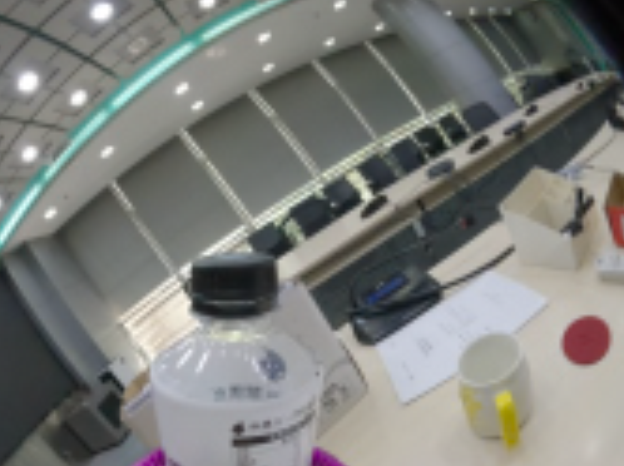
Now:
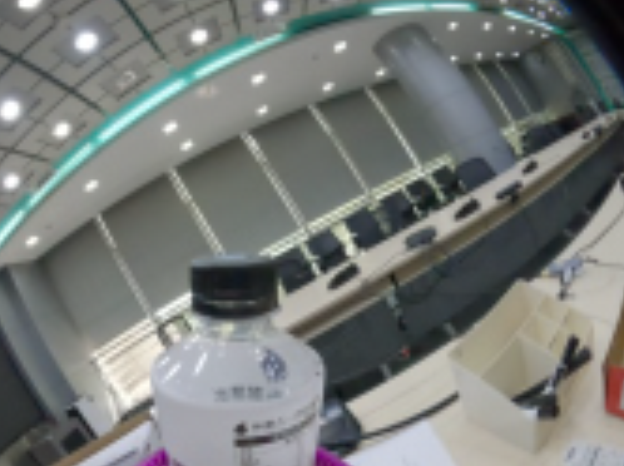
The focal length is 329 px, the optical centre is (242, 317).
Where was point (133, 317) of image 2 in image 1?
[157, 277]
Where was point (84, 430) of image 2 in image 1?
[119, 392]
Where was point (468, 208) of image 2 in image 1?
[479, 143]
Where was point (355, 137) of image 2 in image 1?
[360, 88]
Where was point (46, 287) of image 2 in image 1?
[68, 258]
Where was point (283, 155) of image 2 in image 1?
[292, 109]
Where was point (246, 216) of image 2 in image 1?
[261, 169]
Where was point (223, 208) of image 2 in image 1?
[238, 163]
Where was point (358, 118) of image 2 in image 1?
[361, 70]
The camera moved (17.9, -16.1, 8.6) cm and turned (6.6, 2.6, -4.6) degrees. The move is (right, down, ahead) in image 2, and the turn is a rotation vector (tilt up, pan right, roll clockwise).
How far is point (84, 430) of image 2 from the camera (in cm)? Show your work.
In image 1: (119, 392)
Lens distortion: too large to triangulate
Depth by eye ≈ 369.1 cm
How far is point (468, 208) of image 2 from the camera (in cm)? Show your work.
In image 1: (479, 143)
Lens distortion: too large to triangulate
Depth by eye ≈ 153.8 cm
